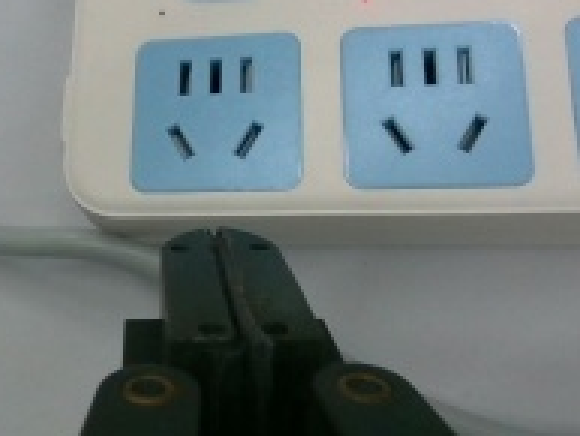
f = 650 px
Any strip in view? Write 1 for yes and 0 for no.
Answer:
1
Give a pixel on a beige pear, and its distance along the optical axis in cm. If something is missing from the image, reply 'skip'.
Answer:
skip
